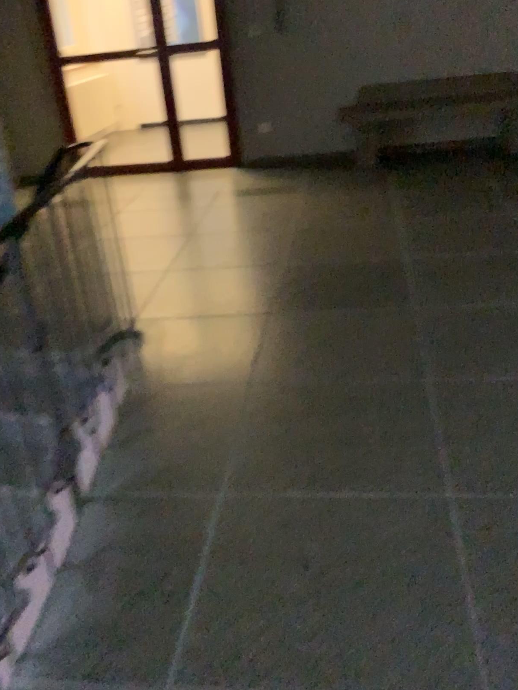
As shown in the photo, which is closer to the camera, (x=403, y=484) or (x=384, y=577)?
(x=384, y=577)

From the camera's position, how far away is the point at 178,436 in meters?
2.48

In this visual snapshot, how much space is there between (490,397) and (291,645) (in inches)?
49.7

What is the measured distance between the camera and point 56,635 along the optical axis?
174 centimetres

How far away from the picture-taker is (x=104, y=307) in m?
3.13

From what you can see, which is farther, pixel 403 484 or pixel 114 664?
pixel 403 484

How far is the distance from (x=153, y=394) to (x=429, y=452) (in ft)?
3.67

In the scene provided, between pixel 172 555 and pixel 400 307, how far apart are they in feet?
5.81

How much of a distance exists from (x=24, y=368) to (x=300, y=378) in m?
1.39

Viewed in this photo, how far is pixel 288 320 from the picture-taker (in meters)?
3.25

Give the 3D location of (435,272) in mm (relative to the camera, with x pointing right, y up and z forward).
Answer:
(921, 378, 3595)

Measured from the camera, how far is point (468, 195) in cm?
480

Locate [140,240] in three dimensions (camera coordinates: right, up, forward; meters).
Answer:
(-0.80, 0.71, 4.64)

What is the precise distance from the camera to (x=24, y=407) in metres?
3.14

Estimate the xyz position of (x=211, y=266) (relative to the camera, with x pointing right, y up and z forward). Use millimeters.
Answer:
(-282, 465, 4043)

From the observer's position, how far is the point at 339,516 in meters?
2.01

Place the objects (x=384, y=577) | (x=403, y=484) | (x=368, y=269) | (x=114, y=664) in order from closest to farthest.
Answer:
(x=114, y=664)
(x=384, y=577)
(x=403, y=484)
(x=368, y=269)

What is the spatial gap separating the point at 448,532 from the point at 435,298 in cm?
161

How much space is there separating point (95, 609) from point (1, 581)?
4.04 ft

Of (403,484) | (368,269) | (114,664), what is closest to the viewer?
(114,664)

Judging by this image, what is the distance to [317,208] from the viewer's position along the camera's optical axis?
4929mm

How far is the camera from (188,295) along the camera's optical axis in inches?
145
